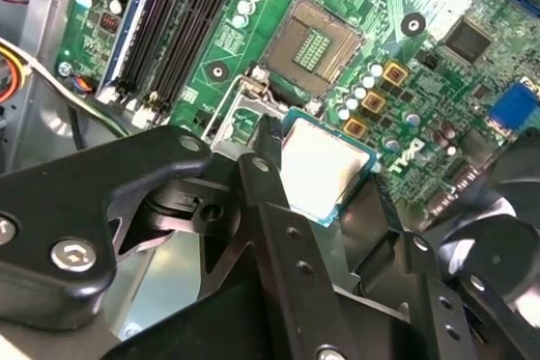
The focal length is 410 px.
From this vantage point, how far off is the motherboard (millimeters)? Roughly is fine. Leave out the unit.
232

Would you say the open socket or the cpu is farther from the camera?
open socket

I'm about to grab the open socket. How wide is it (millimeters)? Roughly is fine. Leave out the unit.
39

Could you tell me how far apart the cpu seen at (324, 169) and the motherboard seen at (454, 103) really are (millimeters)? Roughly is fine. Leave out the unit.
122

